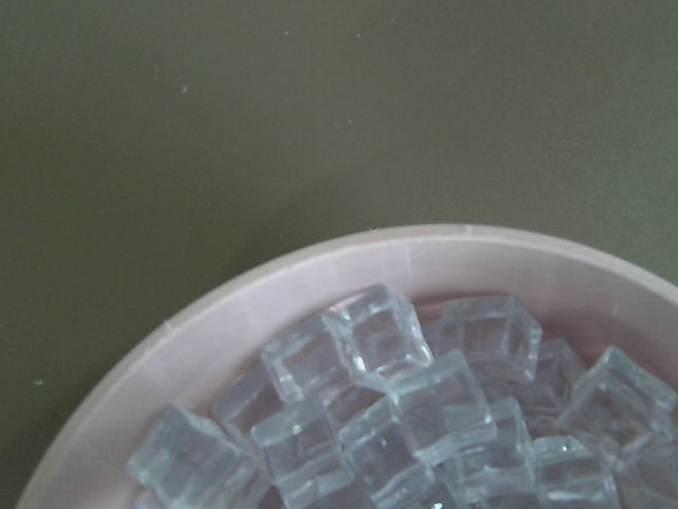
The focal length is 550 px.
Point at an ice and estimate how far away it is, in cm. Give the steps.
Pixel: (619, 411)
Edges: (594, 450), (650, 374)
Apparent span = √((650 - 594)² + (450 - 374)²) = 94 px
True span ≈ 2.7 cm
Depth = focal length × true span / apparent span = 550 × 2.7 / 94 = 15.8 cm
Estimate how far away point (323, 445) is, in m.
0.165
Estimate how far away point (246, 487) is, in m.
0.160
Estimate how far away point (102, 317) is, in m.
0.216
